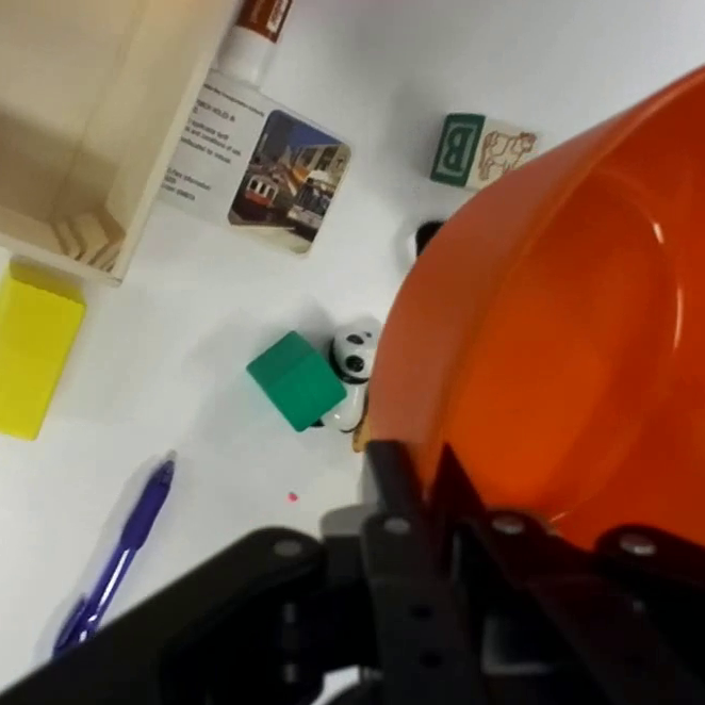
Q1. What's the spatial distance between the yellow block located at 36,310 and the green block located at 292,374 in inches? Reply in plain English.
A1. Approximately 4.4 inches.

Q2. What's the minimum gripper opening that fits around the green block located at 292,374 in inches? Reply in plain English.
A2. I'd say 1.5 inches.

Q3. The yellow block located at 36,310 or the green block located at 292,374, farther from camera? Reply in plain English.
A3. It's the green block.

